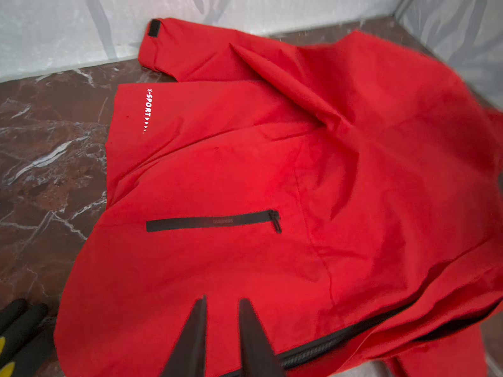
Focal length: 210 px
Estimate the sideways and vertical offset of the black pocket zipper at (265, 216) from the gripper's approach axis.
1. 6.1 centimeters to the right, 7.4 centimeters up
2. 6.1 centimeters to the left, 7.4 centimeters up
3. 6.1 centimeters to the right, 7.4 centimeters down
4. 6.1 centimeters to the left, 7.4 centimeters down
3. 6.1 centimeters to the right, 7.4 centimeters down

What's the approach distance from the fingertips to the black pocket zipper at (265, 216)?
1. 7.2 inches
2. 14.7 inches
1. 7.2 inches

